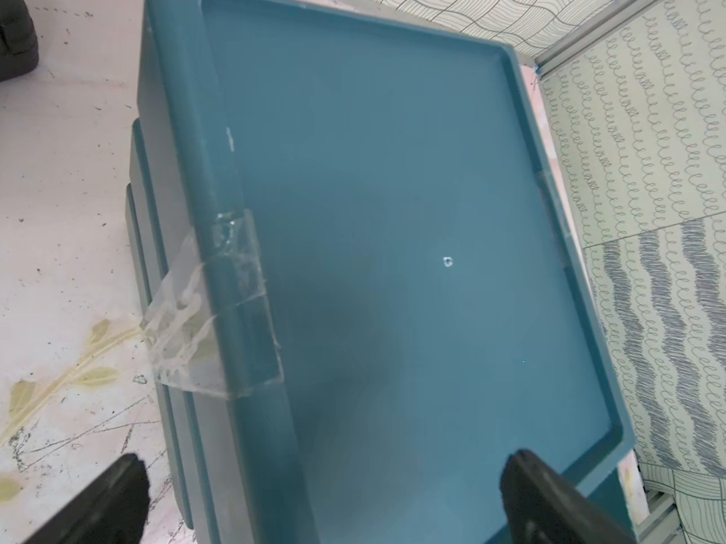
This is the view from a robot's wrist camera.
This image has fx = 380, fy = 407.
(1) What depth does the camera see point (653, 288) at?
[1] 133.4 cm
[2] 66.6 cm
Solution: 2
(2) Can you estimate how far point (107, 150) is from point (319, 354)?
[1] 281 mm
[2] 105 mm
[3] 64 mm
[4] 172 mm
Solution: 1
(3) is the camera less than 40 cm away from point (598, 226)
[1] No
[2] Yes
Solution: 1
